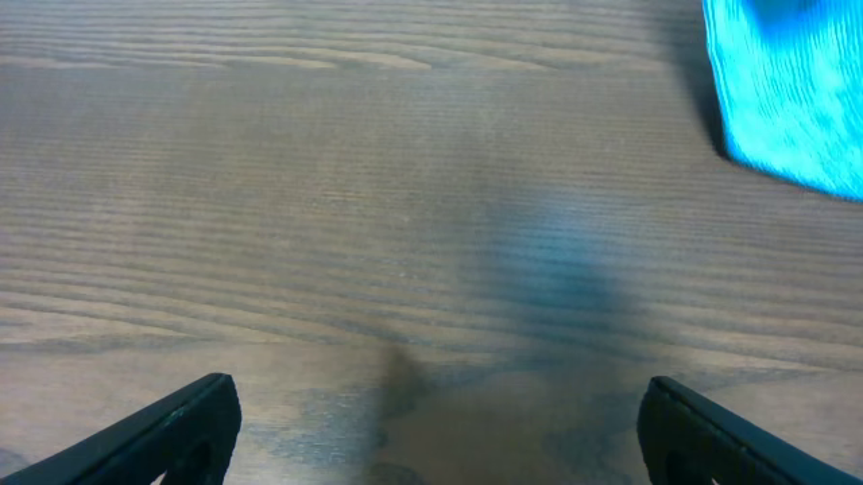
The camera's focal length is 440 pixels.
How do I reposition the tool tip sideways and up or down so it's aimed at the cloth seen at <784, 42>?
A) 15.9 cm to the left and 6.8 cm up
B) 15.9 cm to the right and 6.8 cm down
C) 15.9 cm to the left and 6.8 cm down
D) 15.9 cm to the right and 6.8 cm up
D)
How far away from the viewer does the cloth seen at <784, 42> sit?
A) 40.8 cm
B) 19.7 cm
B)
